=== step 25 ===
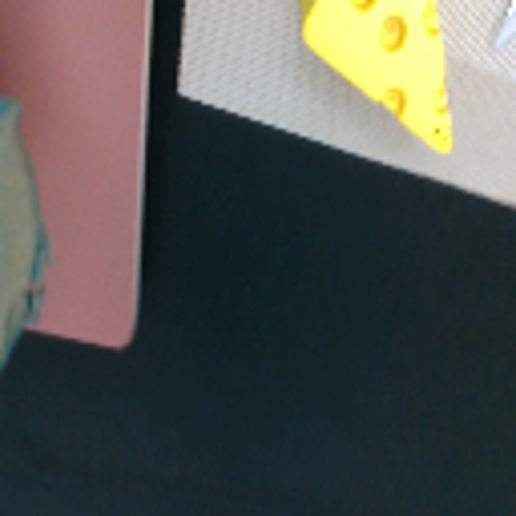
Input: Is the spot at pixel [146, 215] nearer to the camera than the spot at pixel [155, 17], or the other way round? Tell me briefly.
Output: Closer: the spot at pixel [155, 17]
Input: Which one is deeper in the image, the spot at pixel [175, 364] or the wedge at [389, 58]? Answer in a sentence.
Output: It's the spot at pixel [175, 364].
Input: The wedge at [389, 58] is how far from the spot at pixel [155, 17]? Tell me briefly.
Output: About 96mm, straight-line.
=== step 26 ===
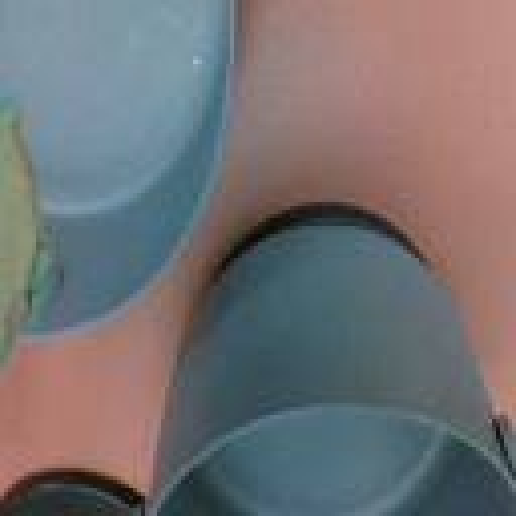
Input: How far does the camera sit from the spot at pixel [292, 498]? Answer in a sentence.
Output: It's roughly 217mm from the lens.
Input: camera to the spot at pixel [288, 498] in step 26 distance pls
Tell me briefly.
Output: Roughly 217mm.
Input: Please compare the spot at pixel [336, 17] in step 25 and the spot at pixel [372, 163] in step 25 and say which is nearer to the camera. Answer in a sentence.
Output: The spot at pixel [336, 17] in step 25 is closer.
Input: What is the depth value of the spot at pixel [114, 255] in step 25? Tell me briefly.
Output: 220mm or so.
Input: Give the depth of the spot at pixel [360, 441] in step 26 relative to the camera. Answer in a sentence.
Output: That's 207mm.
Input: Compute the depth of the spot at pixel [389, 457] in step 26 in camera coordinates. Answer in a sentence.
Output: That's 209mm.
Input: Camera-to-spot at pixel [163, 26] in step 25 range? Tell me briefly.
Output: Somewhere near 207mm.
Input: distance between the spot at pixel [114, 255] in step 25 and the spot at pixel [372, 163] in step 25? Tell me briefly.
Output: Straight line: 125mm.
